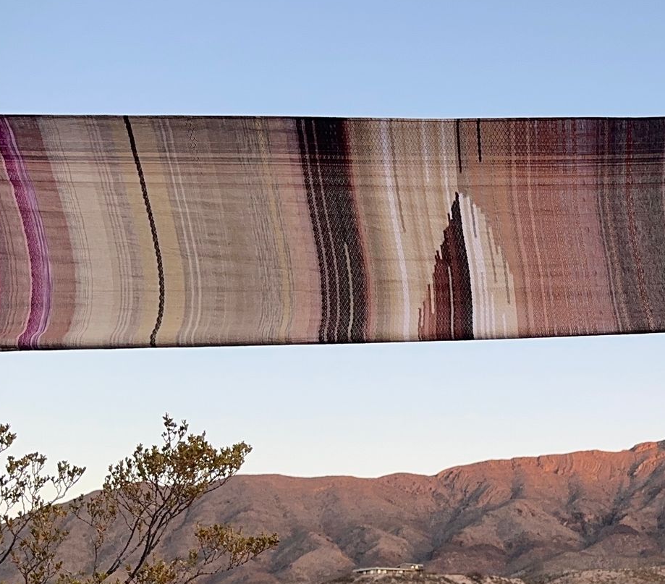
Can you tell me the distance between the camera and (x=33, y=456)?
12.0 feet

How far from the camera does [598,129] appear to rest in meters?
1.74

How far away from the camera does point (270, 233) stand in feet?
5.58

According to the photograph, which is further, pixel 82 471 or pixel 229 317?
pixel 82 471

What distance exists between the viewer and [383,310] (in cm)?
169

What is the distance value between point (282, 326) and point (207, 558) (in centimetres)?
228

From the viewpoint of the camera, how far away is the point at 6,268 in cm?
170

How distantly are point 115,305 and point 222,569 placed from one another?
245 centimetres

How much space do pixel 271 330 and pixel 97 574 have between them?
70.4 inches

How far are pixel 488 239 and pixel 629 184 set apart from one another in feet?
0.90

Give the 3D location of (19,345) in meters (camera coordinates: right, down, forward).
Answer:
(-0.47, 0.08, 1.66)

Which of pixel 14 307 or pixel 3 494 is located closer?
pixel 14 307

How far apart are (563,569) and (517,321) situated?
73501 millimetres

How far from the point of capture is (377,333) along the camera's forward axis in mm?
1673

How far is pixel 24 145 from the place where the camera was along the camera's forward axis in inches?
66.0

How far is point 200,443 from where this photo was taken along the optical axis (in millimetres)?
3641

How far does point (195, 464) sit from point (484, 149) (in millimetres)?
2234

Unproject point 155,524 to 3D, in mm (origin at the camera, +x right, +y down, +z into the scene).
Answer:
(-601, 799, 3631)

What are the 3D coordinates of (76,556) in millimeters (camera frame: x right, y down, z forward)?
(-11885, 12412, 50001)

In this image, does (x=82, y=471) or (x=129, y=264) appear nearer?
(x=129, y=264)

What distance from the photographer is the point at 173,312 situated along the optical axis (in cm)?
168
